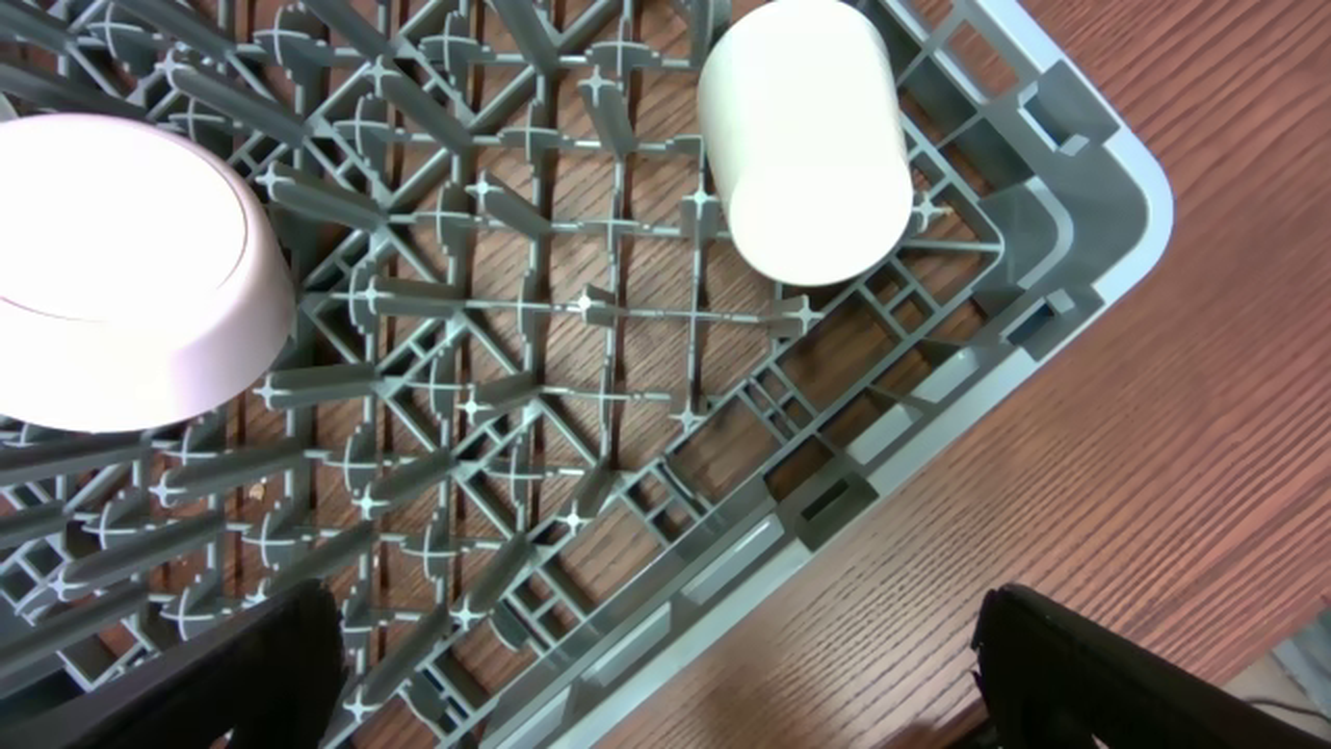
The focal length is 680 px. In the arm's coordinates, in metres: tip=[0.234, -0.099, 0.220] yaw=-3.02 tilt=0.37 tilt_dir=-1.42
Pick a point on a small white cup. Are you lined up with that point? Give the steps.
Small white cup: at (146, 277)
Where the gripper would land: (667, 417)
Error right in the picture ≈ -0.178 m
Error up in the picture ≈ 0.057 m
Picture right, in the arm's axes = (cos(yaw), sin(yaw)) = (cos(-3.02), sin(-3.02)) = (-0.993, -0.121)
Picture up, in the arm's axes = (-sin(yaw), cos(yaw)) = (0.121, -0.993)
Move = error right × picture right + error up × picture up = -0.178 × (-0.993, -0.121) + 0.057 × (0.121, -0.993) = (0.184, -0.035) m
Target = tip + move = (0.234, -0.099) + (0.184, -0.035) = (0.418, -0.134) m
Length of the move = √(0.184² + (-0.035)²) = 0.187 m
Lined up (within 0.02 m)? 0.187 ≥ 0.02, so no
